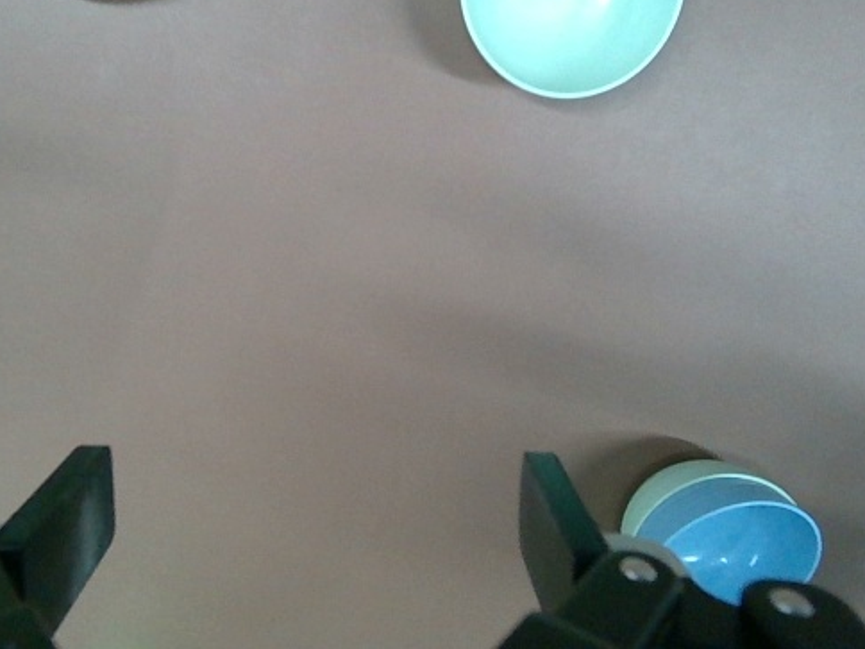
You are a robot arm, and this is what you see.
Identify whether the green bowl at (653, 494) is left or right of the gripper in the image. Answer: right
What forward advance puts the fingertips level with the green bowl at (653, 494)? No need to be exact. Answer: roughly 33 centimetres
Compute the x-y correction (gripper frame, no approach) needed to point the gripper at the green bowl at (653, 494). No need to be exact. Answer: right: 22 centimetres, down: 16 centimetres
